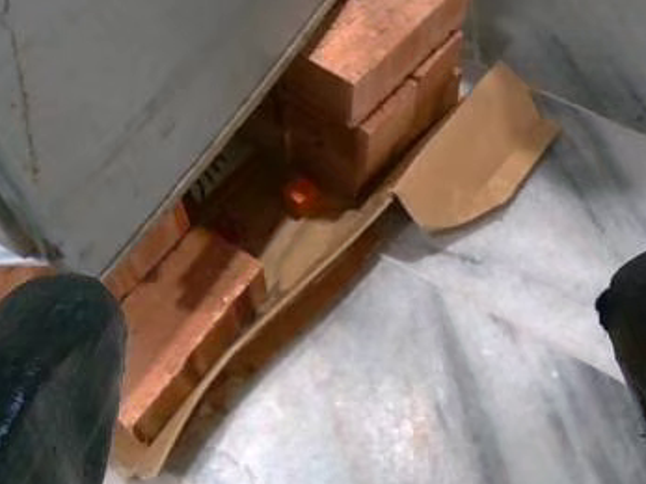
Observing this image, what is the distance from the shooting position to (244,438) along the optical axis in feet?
2.396

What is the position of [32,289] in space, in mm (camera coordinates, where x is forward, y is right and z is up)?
(88, -34, -6)

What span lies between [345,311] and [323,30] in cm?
28.8

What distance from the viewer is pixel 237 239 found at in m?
0.844

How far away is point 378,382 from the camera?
758 millimetres

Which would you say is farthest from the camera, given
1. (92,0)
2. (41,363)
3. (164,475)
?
(164,475)

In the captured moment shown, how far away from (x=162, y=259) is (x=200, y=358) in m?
0.111

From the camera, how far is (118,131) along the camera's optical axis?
1.769ft

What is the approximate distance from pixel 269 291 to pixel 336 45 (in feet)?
0.852

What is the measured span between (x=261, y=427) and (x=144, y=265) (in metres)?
0.196

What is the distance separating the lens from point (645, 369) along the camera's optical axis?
0.091 meters

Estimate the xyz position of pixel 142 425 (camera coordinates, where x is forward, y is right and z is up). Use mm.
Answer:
(685, -165, -168)

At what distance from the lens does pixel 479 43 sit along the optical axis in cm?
100.0

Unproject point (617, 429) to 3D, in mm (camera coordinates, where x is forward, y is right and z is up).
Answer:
(726, 286, -182)

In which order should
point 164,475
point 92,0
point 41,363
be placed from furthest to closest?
1. point 164,475
2. point 92,0
3. point 41,363

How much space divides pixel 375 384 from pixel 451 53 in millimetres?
377

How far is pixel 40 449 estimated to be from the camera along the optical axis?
2.82 inches

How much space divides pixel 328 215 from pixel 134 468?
33.8 cm

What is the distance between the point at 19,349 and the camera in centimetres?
7.2

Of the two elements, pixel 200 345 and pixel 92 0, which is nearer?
pixel 92 0

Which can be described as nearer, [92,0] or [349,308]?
[92,0]

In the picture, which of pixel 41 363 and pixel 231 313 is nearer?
pixel 41 363

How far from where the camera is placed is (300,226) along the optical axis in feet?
2.777
